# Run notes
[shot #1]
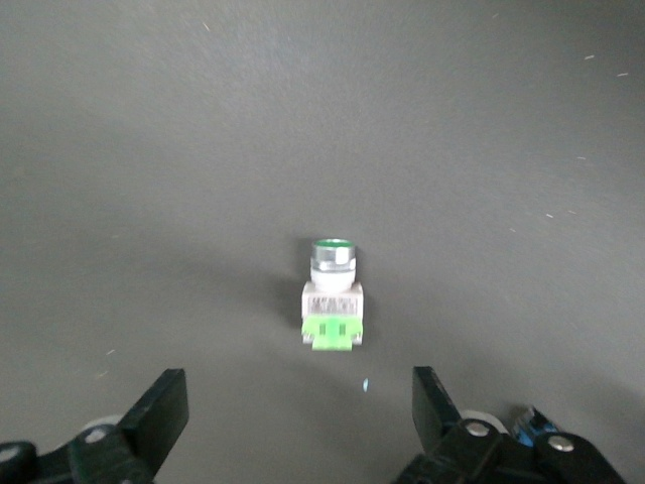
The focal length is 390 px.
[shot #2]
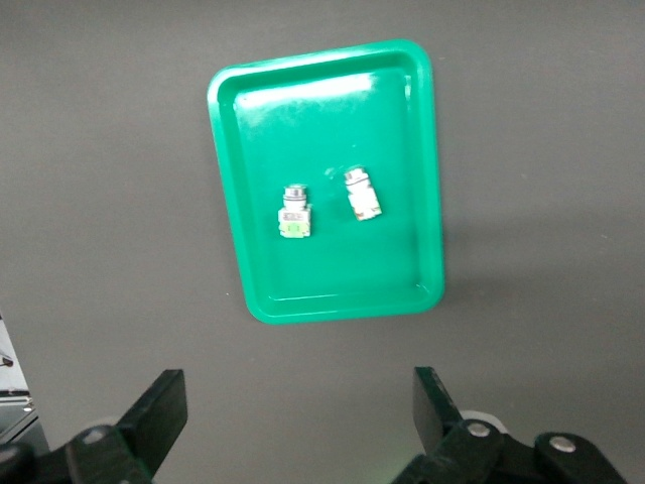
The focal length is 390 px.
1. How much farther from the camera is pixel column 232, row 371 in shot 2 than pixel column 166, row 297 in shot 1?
33.5 cm
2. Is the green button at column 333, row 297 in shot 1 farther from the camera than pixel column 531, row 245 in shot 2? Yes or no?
no
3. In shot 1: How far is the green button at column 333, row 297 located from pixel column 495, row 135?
about 14.2 cm
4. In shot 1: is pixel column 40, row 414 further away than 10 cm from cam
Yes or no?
yes
